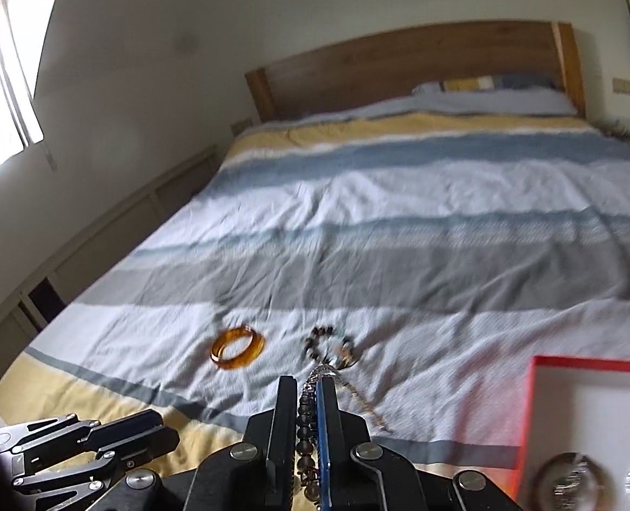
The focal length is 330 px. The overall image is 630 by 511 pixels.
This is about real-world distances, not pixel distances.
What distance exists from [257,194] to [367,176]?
0.361 metres

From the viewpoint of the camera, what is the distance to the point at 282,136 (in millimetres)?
1495

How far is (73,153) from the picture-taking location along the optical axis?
1.250 m

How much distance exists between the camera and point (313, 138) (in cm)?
141.9

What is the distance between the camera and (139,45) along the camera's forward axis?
5.059ft

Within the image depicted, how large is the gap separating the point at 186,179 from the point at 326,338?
1.857 meters

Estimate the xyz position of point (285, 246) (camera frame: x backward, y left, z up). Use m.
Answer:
(-0.665, 0.060, 0.019)

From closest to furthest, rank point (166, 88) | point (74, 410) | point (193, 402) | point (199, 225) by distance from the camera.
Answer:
point (193, 402) < point (74, 410) < point (199, 225) < point (166, 88)

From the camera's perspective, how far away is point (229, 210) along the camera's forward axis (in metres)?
0.996

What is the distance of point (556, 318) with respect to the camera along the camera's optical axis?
306mm

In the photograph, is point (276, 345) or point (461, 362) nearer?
point (461, 362)

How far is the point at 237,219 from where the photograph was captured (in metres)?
0.904

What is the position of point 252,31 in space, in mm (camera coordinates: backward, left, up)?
(-1653, 359, 1370)

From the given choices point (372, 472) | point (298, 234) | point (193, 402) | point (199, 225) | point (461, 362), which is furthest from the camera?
point (199, 225)

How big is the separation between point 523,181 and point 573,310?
0.438 meters

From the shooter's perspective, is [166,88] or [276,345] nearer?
[276,345]

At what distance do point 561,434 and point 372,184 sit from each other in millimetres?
708

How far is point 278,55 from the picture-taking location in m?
1.694

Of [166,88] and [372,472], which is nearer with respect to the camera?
[372,472]

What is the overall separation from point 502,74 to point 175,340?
5.823 feet

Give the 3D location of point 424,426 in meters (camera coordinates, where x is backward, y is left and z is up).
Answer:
(-0.272, -0.105, -0.158)

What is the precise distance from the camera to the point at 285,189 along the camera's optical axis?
100.9cm

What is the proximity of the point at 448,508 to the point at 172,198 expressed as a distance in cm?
205.1
